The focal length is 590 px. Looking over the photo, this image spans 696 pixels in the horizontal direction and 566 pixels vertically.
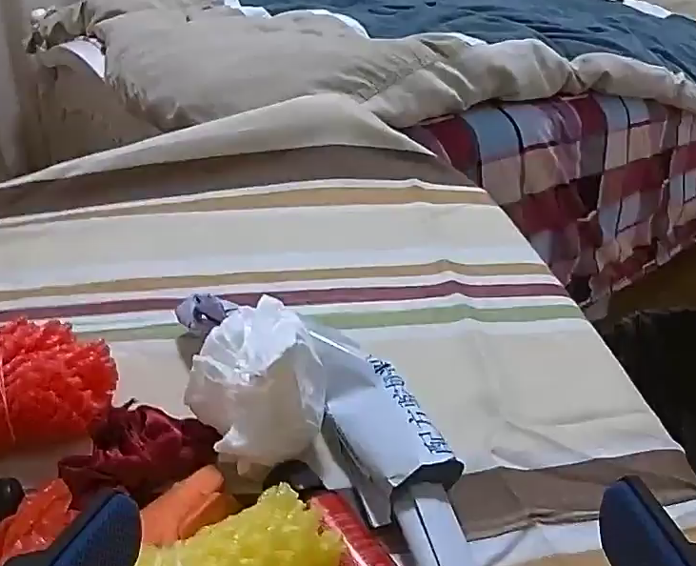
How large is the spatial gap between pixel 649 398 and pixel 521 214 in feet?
1.06

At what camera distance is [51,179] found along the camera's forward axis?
16.02 inches

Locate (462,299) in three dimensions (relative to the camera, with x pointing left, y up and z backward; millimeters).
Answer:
(-59, -8, -299)

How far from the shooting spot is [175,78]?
60.0 cm

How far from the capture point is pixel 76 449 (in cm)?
21.8

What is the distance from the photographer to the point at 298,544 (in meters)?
0.14

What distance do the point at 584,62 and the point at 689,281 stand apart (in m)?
1.02

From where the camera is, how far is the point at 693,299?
4.468 feet

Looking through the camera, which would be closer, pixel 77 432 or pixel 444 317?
pixel 77 432

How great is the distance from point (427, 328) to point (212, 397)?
0.12 m

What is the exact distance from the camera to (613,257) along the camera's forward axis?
88.5cm

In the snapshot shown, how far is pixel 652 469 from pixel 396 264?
6.95 inches

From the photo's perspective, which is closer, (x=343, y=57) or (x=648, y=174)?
(x=343, y=57)

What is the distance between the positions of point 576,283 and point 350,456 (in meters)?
0.72

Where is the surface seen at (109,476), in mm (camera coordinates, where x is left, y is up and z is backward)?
(83, -66, -183)

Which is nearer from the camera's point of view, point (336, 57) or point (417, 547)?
point (417, 547)

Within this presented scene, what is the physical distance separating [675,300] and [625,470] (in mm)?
1378

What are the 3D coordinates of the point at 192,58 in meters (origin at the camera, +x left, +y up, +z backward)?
(0.175, 0.255, -0.612)

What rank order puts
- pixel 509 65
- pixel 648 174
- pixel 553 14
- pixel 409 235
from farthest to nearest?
pixel 553 14
pixel 648 174
pixel 509 65
pixel 409 235

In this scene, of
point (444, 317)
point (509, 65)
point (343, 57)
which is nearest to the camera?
point (444, 317)

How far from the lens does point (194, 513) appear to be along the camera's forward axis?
17.8cm

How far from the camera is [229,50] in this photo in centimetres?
59.9

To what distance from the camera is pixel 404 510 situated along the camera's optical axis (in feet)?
0.60
